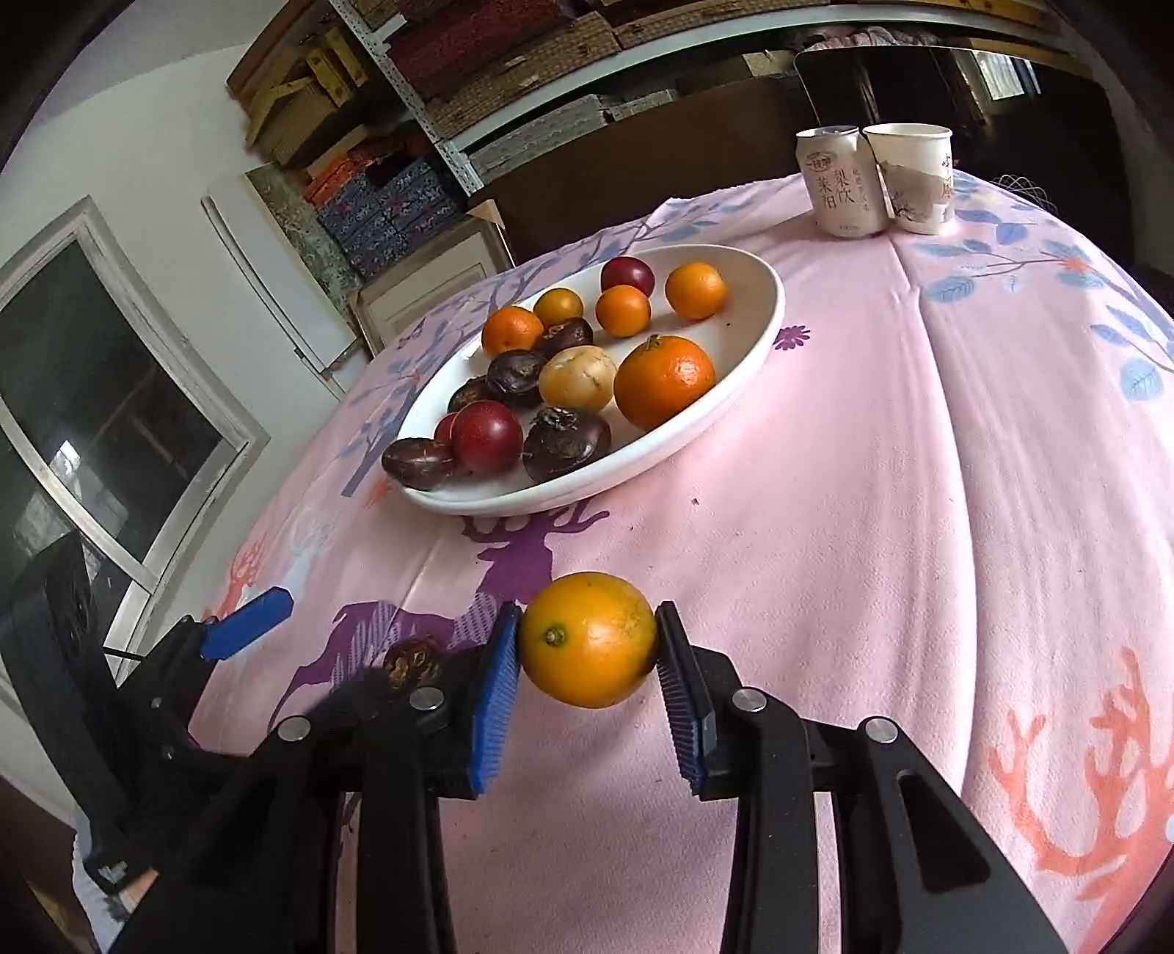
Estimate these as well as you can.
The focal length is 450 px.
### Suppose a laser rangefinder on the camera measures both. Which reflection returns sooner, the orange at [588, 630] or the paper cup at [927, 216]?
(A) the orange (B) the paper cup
(A) the orange

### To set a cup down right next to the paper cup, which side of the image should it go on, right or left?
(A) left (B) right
(B) right

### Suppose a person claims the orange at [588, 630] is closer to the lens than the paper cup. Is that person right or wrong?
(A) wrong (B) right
(B) right

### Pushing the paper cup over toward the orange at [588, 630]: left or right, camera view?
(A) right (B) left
(B) left

